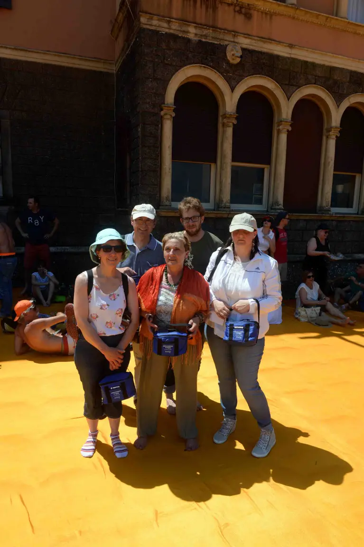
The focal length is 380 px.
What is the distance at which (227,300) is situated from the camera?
2.96 metres

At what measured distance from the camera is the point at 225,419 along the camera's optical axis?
3.30 m

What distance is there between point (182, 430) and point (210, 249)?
1623 mm

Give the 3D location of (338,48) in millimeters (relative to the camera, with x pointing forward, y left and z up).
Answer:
(8789, -3640, 5250)

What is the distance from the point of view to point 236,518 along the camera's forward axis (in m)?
2.39

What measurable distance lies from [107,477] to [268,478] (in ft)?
3.89

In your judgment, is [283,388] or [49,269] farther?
[49,269]

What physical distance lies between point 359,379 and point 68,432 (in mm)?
3461

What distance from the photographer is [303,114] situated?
8.86 meters

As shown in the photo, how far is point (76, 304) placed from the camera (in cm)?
274

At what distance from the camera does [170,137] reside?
294 inches

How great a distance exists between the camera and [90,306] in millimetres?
2795

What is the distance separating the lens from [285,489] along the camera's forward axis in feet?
8.77

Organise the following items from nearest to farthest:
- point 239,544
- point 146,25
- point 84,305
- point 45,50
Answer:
1. point 239,544
2. point 84,305
3. point 146,25
4. point 45,50

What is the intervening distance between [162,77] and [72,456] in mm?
6712

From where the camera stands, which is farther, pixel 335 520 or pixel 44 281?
pixel 44 281

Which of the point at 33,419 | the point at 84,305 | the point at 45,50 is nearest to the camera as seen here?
the point at 84,305

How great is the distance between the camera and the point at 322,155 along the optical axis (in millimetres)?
9141

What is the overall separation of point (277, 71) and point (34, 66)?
541 centimetres

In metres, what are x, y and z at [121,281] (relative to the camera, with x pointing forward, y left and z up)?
(2.88, 0.46, -0.06)

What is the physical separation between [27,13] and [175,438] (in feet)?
31.0

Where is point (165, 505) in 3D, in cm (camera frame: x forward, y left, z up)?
(250, 11, -154)

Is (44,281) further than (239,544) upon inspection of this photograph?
Yes
